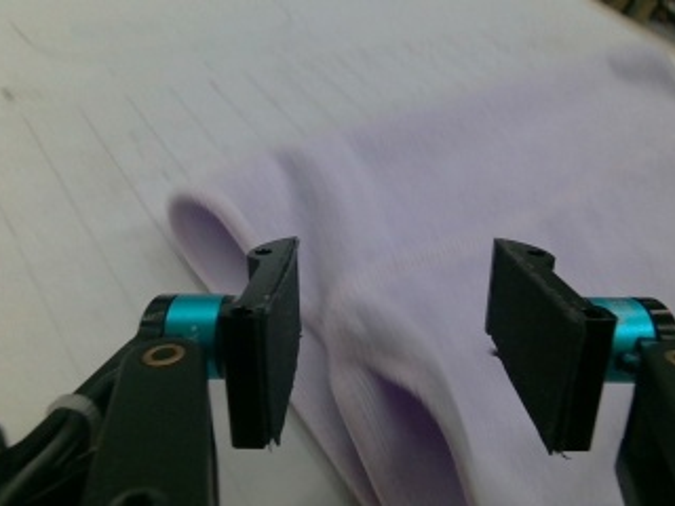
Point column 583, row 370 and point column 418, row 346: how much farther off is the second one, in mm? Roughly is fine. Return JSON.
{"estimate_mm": 61}

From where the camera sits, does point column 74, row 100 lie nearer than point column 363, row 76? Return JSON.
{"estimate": true}

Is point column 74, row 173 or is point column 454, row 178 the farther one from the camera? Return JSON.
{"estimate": "point column 454, row 178"}

